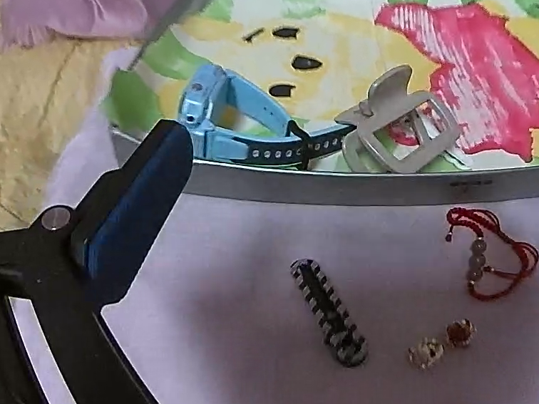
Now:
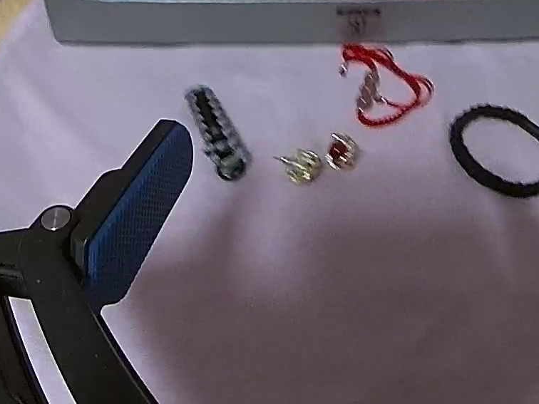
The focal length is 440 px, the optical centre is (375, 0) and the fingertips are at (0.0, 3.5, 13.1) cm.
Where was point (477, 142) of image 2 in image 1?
out of view
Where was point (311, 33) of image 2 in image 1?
[417, 199]
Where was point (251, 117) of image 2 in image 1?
[363, 297]
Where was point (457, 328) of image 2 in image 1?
out of view
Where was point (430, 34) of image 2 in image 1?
[532, 193]
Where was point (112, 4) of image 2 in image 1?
[200, 165]
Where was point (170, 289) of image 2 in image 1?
out of view
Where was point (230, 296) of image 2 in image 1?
out of view
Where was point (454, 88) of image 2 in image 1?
out of view
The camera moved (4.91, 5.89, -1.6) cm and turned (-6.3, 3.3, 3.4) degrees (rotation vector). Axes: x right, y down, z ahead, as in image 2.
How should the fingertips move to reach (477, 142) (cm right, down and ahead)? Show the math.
Same point in image 1: out of view, so can't triangulate
Estimated depth: about 19.3 cm
Right of the camera: about 4.8 cm
Down from the camera: about 6.6 cm
From the fingertips = (right, down, depth) - fingertips = (4.8, 6.6, 19.3) - (0.0, 3.5, 13.1) = (4.8, 3.1, 6.2) cm
Is that point where the fingertips would close? no
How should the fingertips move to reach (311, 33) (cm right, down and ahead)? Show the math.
Same point in image 1: (417, 199)
Lens distortion: too large to triangulate
Estimated depth: about 23.4 cm
Right of the camera = (x - centre x) * depth / focal length = (311 - 375) * 23.4 / 440 = -3.4 cm
Down from the camera = (y - centre y) * depth / focal length = (33 - 0) * 23.4 / 440 = 1.8 cm
From the fingertips = (right, down, depth) - fingertips = (-3.4, 1.8, 23.4) - (0.0, 3.5, 13.1) = (-3.4, -1.7, 10.3) cm
Is that point where the fingertips would close? no
